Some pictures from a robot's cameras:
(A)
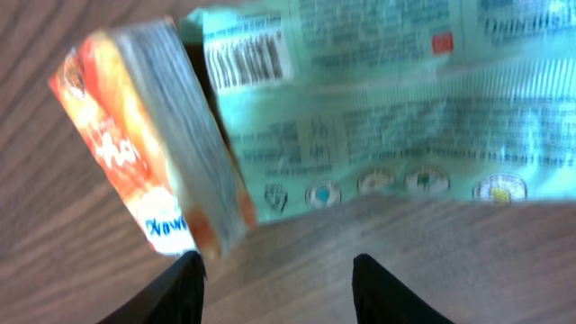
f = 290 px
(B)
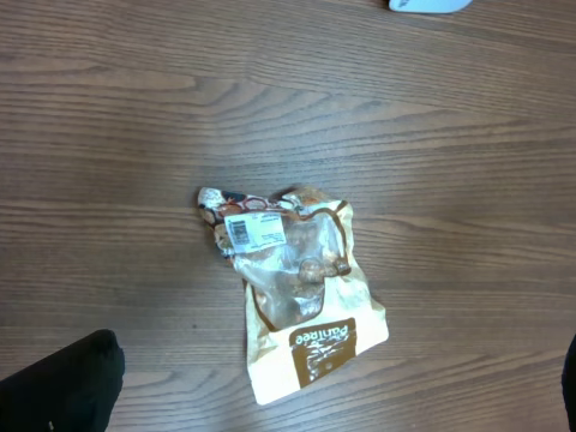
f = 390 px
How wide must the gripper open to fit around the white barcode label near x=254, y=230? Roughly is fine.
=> 5 cm.
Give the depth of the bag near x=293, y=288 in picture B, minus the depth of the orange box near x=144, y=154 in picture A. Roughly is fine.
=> 29 cm.
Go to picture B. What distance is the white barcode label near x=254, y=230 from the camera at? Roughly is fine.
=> 35 cm.
